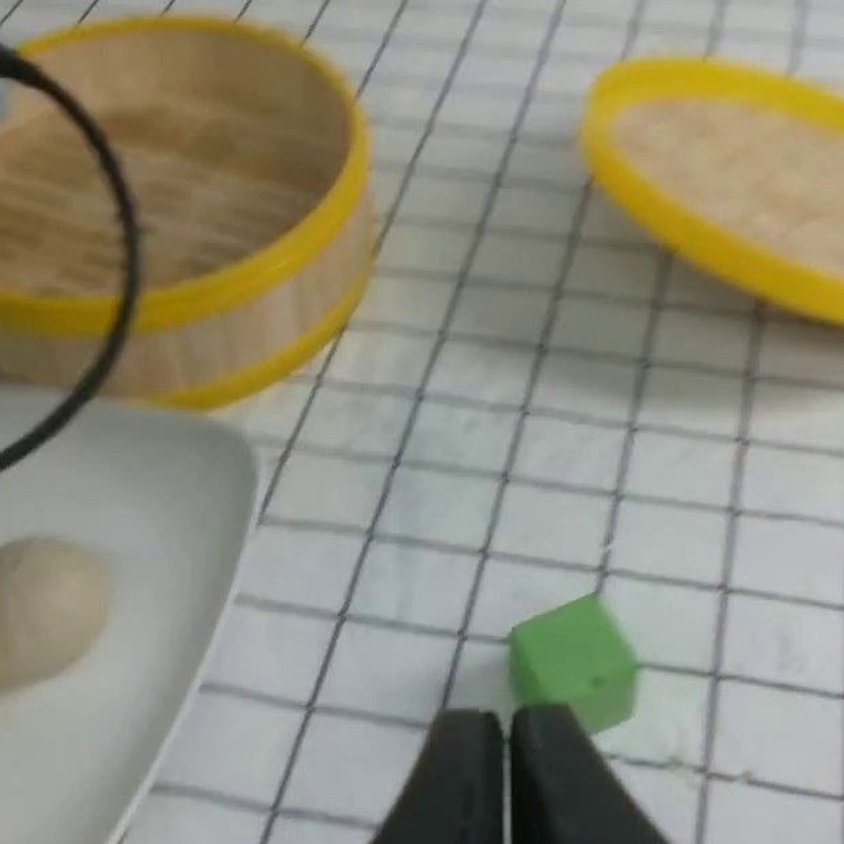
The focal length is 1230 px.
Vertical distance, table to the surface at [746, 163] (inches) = 1.1
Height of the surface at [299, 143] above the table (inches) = 1.4
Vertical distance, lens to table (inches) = 15.2
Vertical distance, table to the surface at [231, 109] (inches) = 1.3
